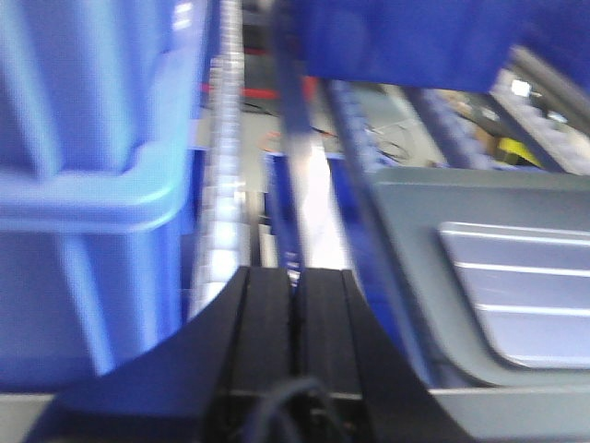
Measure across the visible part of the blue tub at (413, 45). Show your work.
True size ≈ 29.8 cm
Edge pixels: (302, 45), (510, 45)
Size in the image = 510 - 302 = 208 px
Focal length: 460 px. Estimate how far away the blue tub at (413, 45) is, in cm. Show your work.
Depth = focal length × true size / size in the image = 460 × 29.8 / 208 = 65.9 cm
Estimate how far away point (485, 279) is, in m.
0.362
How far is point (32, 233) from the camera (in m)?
0.199
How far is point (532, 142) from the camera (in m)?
0.677
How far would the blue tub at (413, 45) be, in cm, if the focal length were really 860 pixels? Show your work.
Depth = focal length × true size / size in the image = 860 × 29.8 / 208 = 123.2 cm
